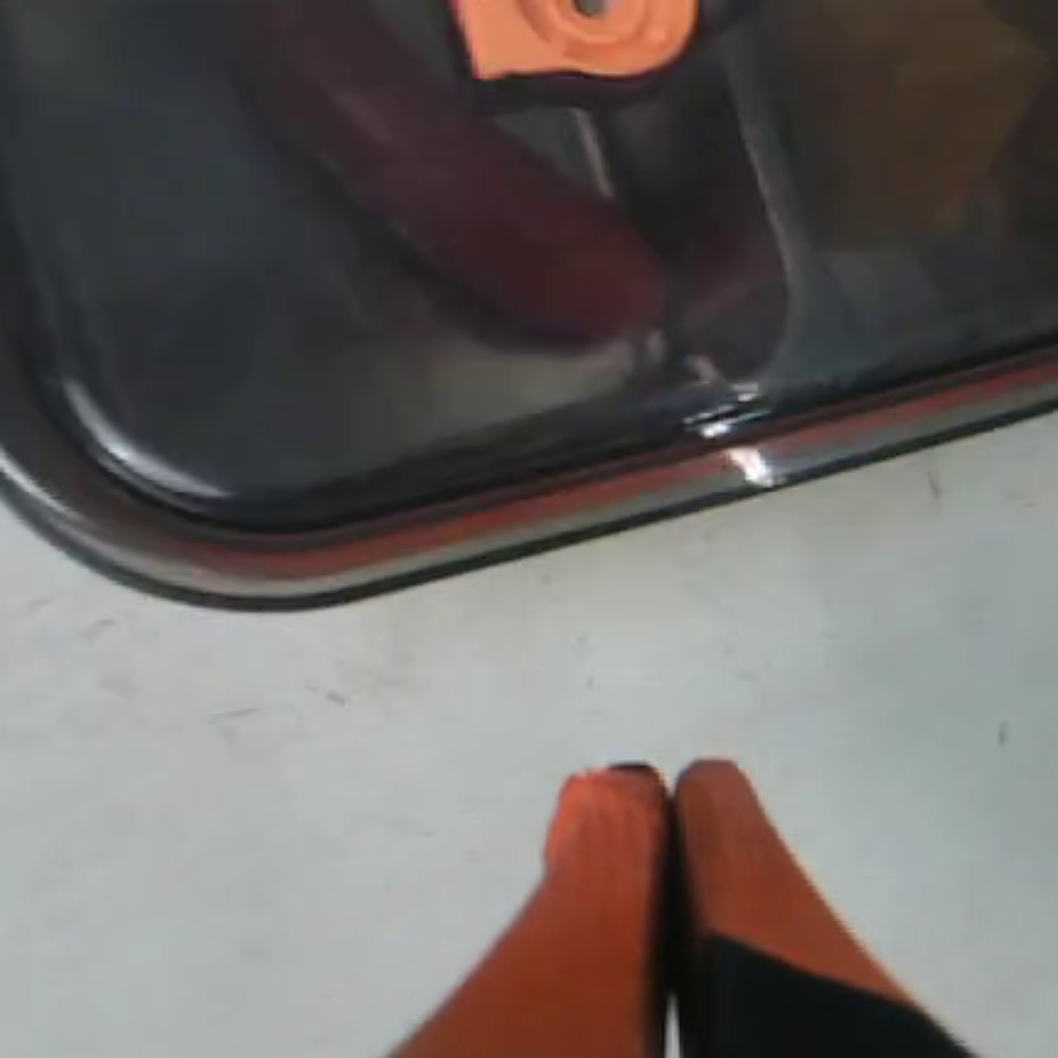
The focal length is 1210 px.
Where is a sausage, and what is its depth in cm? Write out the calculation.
Pixel: (488, 207)
Endpoints: (386, 233), (480, 116)
Span in the image = sqrt((480 - 386)**2 + (233 - 116)**2) = 150 px
Physical span ~ 2.8 cm
Depth = focal length * physical span / span in the image = 1210 * 2.8 / 150 = 22.6 cm
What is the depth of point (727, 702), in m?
0.248
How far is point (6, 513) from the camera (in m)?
0.213
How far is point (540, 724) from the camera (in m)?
0.235
